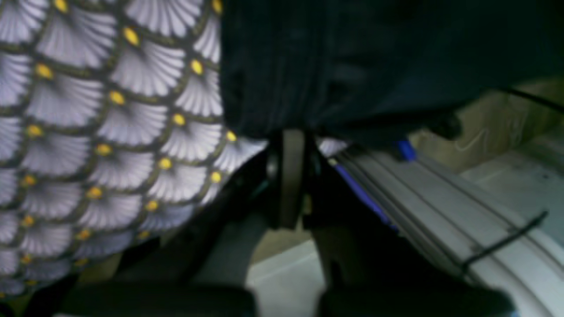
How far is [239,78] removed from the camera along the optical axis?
0.382 ft

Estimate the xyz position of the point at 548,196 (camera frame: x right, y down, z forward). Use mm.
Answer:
(1446, 194, 1295)

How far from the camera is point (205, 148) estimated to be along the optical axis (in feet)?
0.440

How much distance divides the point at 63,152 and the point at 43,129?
0.042 feet

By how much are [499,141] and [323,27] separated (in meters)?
1.735

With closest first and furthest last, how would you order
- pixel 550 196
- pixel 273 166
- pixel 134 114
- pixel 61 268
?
1. pixel 273 166
2. pixel 134 114
3. pixel 61 268
4. pixel 550 196

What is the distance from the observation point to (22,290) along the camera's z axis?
0.146m

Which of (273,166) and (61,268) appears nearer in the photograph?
(273,166)

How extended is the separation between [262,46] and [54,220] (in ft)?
0.477

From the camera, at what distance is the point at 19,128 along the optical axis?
105mm

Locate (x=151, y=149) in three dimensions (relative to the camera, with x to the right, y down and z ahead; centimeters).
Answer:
(-7.1, -0.6, 12.6)

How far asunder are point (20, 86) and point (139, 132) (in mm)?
46

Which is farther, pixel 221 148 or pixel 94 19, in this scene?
pixel 221 148

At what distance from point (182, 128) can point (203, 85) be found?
0.083 ft

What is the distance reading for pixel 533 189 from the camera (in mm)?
1333

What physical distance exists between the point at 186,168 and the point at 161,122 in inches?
1.15

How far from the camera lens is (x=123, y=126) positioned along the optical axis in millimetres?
117

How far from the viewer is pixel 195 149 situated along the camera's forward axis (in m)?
0.133

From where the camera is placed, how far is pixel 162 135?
0.124 meters

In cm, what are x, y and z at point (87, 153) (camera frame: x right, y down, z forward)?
(-9.9, -0.4, 11.8)

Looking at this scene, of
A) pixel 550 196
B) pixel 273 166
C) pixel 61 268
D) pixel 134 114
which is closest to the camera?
pixel 273 166

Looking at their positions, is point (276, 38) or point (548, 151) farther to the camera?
point (548, 151)

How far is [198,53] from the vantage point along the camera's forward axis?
0.366ft
